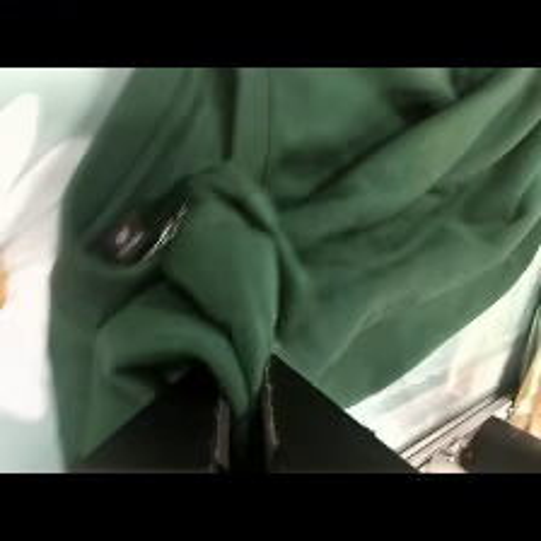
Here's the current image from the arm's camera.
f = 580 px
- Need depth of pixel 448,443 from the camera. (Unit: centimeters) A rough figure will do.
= 55
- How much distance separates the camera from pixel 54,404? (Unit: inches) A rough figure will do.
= 8
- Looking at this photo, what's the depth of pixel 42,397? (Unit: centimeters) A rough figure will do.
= 21
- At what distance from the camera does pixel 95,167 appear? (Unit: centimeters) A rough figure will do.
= 19
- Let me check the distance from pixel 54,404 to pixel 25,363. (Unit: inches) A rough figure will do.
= 1
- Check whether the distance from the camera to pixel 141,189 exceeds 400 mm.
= no
